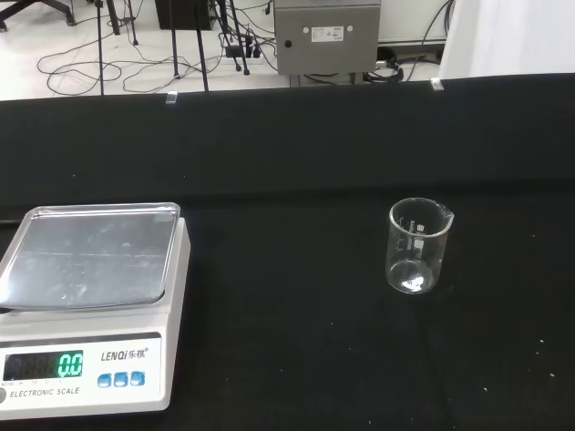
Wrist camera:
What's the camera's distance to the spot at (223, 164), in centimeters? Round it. approximately 87 cm
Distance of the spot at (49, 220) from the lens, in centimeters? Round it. approximately 66 cm
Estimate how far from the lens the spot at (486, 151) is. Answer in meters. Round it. approximately 0.90 m
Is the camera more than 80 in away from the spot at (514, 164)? no
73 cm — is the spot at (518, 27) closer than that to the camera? no
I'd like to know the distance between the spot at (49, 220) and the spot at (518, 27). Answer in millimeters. approximately 1364 mm
